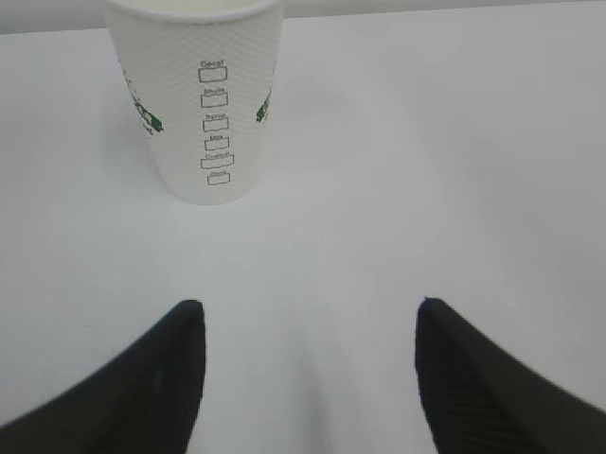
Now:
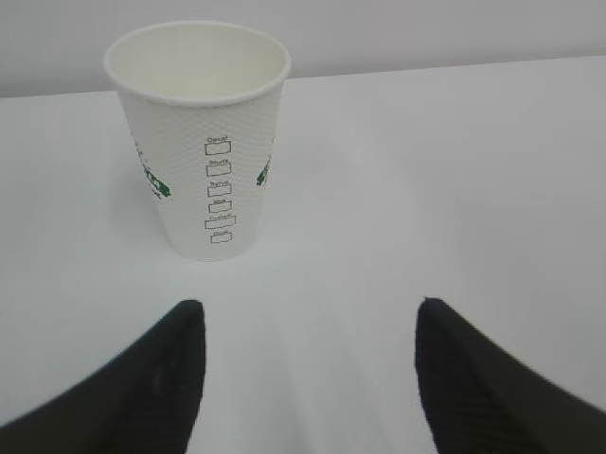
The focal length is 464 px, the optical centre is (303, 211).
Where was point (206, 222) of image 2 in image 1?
[202, 161]
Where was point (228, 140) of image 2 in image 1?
[224, 65]
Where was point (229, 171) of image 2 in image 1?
[226, 102]
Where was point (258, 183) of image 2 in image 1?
[258, 119]
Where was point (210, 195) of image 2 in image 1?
[206, 130]
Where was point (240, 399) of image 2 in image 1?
[239, 343]
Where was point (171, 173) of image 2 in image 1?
[163, 104]
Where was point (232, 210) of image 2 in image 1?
[230, 148]
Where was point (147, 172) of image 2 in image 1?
[137, 105]
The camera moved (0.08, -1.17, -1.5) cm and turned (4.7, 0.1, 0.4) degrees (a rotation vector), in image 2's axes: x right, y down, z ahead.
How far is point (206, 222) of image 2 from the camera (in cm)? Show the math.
Same point in image 1: (202, 161)
Lens distortion: small
With the camera's turn undone = (202, 161) rotated by (-4.7, -0.1, -0.4) degrees = (201, 200)
Disparity in y = 200 - 222 = -22 px
Pixels from centre = 200 - 211 = -11 px
Depth = (focal length × move down - pixels from centre × move ahead) / disparity = (464 × (-1.17) - (-11) × (-1.5)) / (-22) = (-542.88 - 16.5) / (-22) = -559.38 / (-22) = 25.4 cm
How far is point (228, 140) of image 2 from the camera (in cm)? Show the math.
Same point in image 1: (224, 65)
Lens distortion: small
With the camera's turn undone = (224, 65) rotated by (-4.7, -0.1, -0.4) degrees = (224, 106)
Disparity in y = 106 - 140 = -34 px
Pixels from centre = 106 - 211 = -105 px
Depth = (focal length × move down - pixels from centre × move ahead) / disparity = (464 × (-1.17) - (-105) × (-1.5)) / (-34) = (-542.88 - 157.5) / (-34) = -700.38 / (-34) = 20.6 cm
